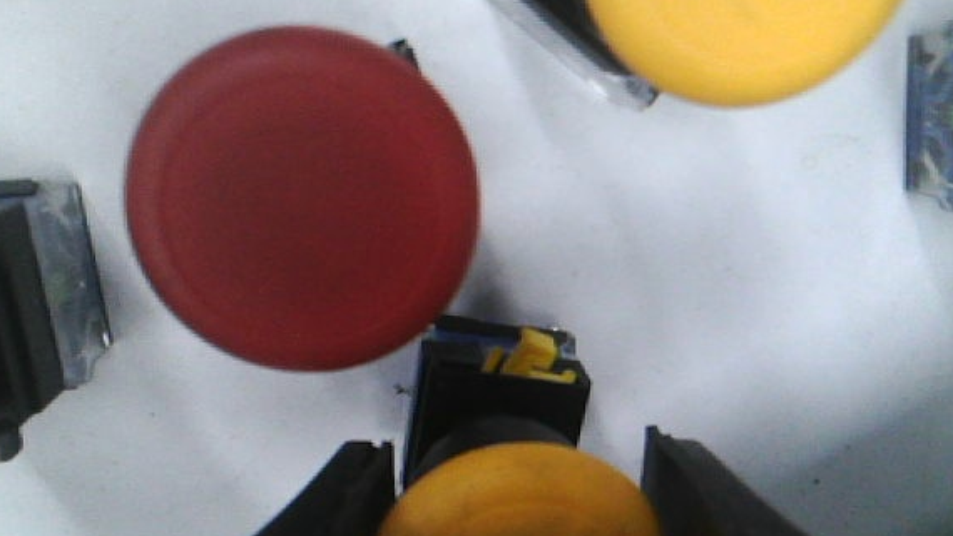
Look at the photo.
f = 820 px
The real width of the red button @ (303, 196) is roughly 4 centimetres.
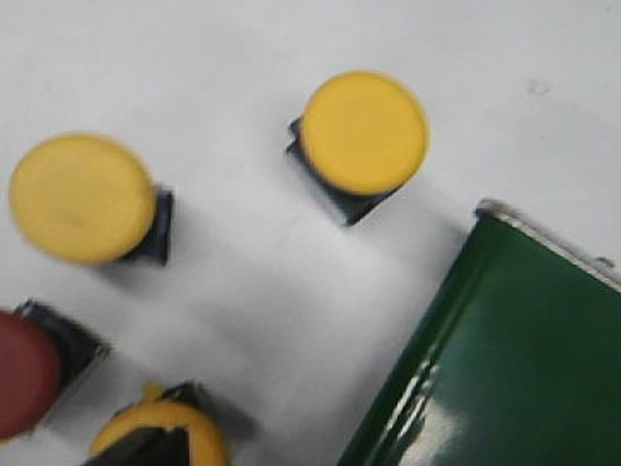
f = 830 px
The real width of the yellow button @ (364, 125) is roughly 4 centimetres.
